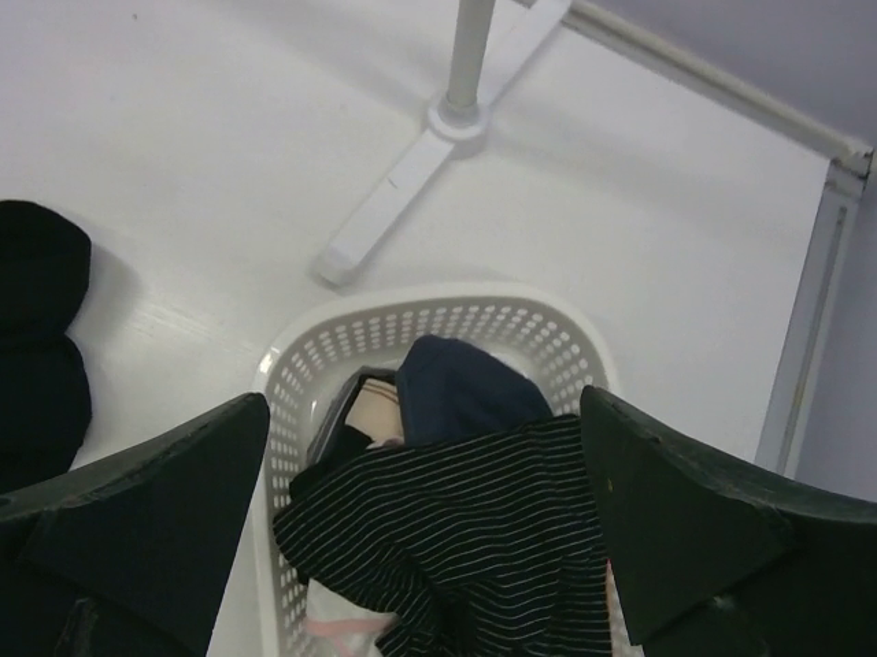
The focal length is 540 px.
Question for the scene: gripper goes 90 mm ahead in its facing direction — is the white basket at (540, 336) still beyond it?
yes
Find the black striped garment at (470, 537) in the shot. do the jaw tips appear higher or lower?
higher
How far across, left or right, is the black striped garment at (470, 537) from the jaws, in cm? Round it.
2 right
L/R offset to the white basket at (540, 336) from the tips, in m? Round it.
0.08 right
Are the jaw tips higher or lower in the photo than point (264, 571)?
higher
